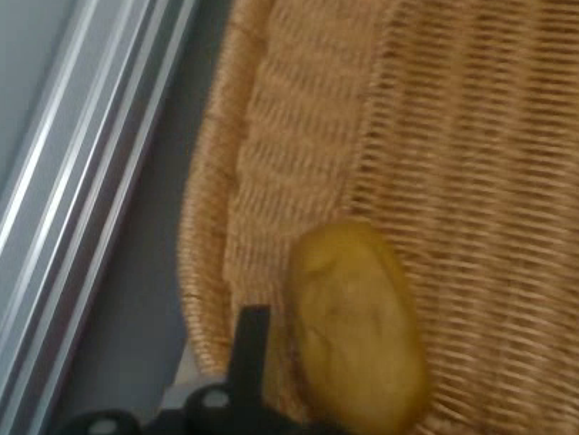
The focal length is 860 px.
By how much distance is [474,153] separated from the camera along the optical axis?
39.6cm

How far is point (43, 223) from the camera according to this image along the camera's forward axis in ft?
1.86

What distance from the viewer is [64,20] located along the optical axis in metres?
0.58

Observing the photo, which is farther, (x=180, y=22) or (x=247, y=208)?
(x=180, y=22)

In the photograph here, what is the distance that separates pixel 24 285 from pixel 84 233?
0.05 m

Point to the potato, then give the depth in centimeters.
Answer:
[357, 330], 33.8 centimeters

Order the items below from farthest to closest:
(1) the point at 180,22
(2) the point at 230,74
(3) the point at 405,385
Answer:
(1) the point at 180,22 > (2) the point at 230,74 > (3) the point at 405,385

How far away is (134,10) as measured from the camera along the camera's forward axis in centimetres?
55.1

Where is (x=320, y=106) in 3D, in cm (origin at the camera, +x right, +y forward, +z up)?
(1.5, 42.1, 5.5)

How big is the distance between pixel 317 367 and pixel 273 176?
0.10 meters

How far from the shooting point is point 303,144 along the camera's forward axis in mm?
415

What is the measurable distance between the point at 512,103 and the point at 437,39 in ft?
0.17

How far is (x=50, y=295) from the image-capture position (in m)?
0.57

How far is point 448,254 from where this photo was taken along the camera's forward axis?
0.39 meters

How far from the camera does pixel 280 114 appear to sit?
1.343ft

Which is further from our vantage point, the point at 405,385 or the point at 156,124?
the point at 156,124

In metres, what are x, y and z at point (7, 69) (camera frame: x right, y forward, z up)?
(-0.180, 0.553, 0.095)

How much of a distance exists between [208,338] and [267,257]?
6.0 cm
